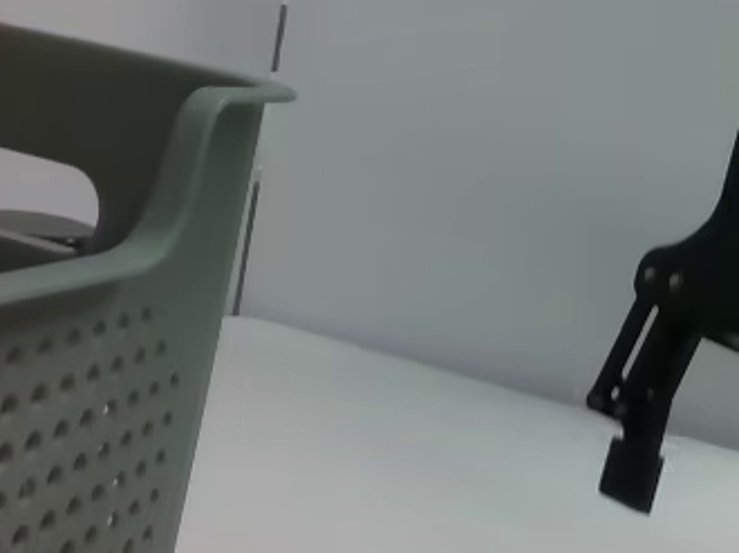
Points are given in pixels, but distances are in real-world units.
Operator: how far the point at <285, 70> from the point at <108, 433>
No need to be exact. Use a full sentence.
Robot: A straight line from the point at <285, 70> to the point at <108, 433> would be 590mm long.
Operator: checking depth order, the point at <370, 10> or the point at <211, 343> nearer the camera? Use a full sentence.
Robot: Between the point at <370, 10> and the point at <211, 343>, the one closer to the camera is the point at <211, 343>.
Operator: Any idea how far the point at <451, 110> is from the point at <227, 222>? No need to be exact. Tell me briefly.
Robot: Straight-line distance, the point at <451, 110> to the point at <227, 222>: 516mm.
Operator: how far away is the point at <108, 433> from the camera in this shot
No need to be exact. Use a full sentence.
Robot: The distance between the lens and the point at <108, 433> is 316mm.
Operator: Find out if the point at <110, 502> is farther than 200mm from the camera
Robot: Yep
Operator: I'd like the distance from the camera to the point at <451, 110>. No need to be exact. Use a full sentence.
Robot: The distance from the camera to the point at <451, 110> is 848mm.
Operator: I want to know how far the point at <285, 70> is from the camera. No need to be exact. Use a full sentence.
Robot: The point at <285, 70> has a depth from the camera of 881mm.
